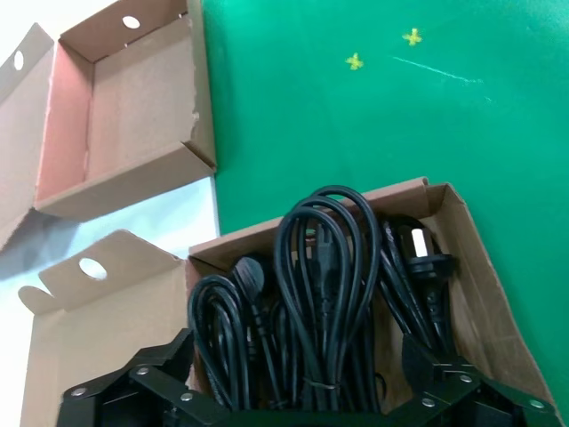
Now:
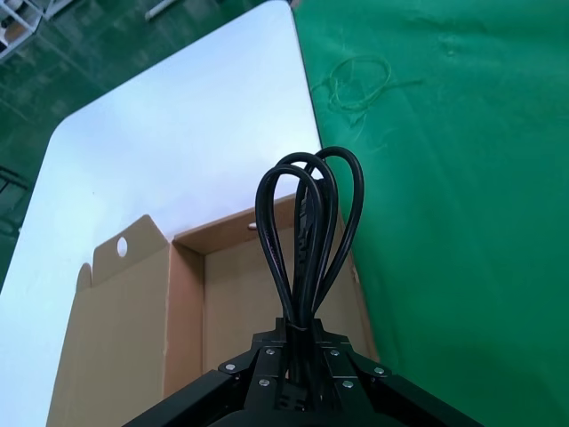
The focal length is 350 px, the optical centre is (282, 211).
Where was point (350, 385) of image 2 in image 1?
on the gripper
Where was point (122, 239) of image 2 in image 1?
[17, 52]
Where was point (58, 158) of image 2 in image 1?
out of view
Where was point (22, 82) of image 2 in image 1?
out of view
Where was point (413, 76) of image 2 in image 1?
out of view
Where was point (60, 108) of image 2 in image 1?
out of view
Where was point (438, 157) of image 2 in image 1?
out of view
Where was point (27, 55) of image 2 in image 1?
out of view
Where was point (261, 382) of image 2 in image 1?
on the gripper
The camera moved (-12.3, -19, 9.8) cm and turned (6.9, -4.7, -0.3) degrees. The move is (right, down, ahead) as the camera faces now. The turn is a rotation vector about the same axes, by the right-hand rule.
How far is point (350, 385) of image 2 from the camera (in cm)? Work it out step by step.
Same point in image 1: it moves with the camera, so can't triangulate
Depth: about 10.2 cm
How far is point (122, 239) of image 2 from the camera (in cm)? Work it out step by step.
Same point in image 1: (17, 52)
Lens distortion: small
With the camera's turn undone = (17, 52) rotated by (-6.9, 4.7, 0.3) degrees = (70, 106)
Shift in y = 106 - 239 = -133 px
Pixels from centre = 106 - 211 = -105 px
Depth = (focal length * move down - pixels from centre * move ahead) / shift = (350 * (-19) - (-105) * 9.8) / (-133) = (-6650 - (-1029)) / (-133) = -5621 / (-133) = 42.3 cm
